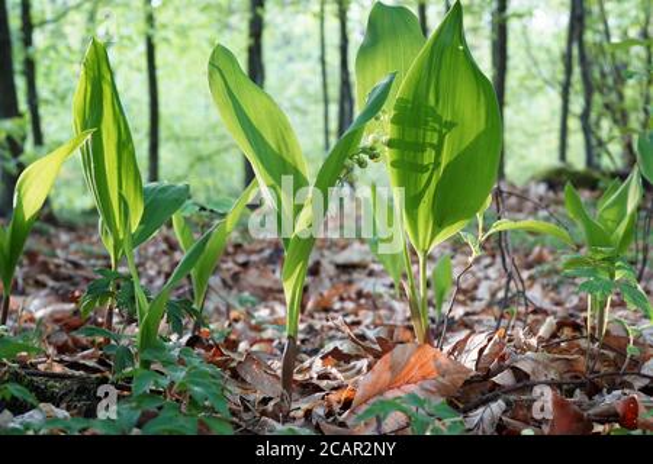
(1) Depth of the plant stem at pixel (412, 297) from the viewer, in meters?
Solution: Around 0.658 m
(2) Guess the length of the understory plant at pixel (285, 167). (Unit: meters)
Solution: Around 0.204 m
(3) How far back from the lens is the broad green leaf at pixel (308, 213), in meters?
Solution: Around 0.570 m
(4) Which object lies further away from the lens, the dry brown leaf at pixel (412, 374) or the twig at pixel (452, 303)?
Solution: The twig
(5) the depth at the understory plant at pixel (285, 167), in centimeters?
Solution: Around 59.7 cm
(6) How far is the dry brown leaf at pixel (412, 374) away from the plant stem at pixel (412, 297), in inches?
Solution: Around 3.0 in
